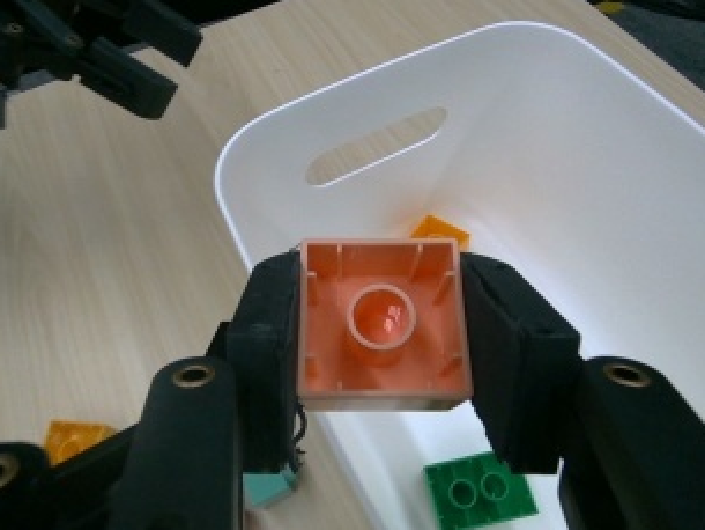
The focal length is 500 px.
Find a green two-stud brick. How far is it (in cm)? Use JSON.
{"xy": [479, 489], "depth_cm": 24.6}
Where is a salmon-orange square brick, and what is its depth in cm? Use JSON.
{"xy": [380, 322], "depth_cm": 10.5}
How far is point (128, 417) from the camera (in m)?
0.297
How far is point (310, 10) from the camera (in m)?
0.480
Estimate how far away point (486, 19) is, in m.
0.465
